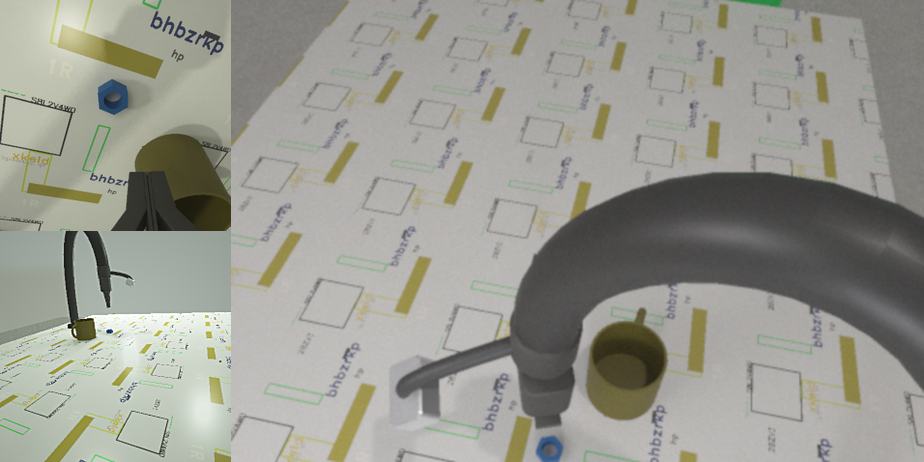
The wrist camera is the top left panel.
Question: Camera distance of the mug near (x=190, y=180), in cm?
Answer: 19 cm

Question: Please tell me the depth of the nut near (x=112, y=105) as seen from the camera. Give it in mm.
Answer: 212 mm

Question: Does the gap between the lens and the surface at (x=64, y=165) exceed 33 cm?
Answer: no

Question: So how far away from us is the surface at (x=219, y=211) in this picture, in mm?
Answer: 218 mm

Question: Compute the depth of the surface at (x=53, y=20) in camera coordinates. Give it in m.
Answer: 0.18 m

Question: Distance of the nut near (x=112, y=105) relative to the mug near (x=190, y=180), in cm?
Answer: 9 cm

